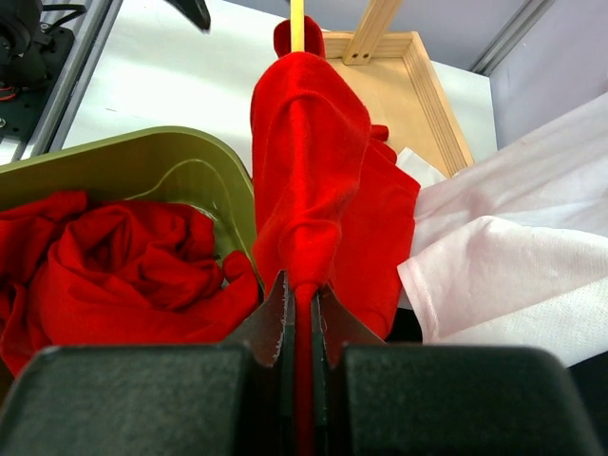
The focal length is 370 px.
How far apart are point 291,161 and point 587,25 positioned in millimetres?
664

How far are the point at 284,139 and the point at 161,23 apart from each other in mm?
608

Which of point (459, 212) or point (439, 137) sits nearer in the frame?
point (459, 212)

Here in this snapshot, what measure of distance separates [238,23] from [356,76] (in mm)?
229

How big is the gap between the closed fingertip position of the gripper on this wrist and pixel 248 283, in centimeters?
27.9

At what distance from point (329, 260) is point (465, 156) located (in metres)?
0.563

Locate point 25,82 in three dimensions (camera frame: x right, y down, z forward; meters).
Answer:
(-0.382, -0.203, 0.497)

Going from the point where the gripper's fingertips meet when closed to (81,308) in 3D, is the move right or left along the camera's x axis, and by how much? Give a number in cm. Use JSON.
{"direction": "left", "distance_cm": 18.8}

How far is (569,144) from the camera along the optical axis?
394mm

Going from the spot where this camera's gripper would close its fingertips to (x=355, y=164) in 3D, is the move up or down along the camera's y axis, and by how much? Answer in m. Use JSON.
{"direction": "up", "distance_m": 0.049}

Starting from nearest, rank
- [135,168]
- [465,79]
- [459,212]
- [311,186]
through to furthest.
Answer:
[311,186]
[135,168]
[459,212]
[465,79]

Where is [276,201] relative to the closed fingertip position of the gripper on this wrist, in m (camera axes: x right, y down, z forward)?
(-0.011, -0.032, 0.004)

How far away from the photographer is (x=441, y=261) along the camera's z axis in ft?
0.969

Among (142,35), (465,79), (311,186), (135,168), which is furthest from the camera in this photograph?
(465,79)

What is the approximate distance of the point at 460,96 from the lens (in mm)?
727

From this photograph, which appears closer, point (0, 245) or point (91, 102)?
point (0, 245)

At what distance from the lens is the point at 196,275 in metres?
0.397

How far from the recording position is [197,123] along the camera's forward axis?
22.26 inches

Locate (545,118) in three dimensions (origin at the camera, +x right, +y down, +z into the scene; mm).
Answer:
(395, -189, 610)

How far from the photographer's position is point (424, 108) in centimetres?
67.7

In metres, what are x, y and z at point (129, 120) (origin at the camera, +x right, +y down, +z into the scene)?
(-0.261, -0.164, 0.542)

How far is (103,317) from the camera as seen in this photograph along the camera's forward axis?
1.026 feet

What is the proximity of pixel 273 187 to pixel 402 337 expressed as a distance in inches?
9.66

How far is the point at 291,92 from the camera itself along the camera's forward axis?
149mm

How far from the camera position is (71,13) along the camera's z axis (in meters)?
0.558

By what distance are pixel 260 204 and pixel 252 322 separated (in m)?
0.082

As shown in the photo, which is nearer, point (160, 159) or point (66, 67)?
point (160, 159)
